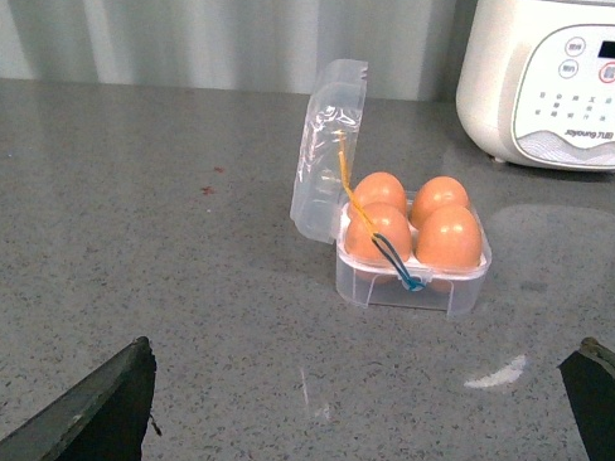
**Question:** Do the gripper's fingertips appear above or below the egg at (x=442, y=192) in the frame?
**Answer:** Below

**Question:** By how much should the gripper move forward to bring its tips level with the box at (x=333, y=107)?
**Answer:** Approximately 0.198 m

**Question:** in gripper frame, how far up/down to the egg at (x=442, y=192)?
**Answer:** 0.069 m down

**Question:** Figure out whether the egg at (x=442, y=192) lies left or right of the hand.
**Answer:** Right

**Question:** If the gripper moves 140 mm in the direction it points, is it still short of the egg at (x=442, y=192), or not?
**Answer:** Yes

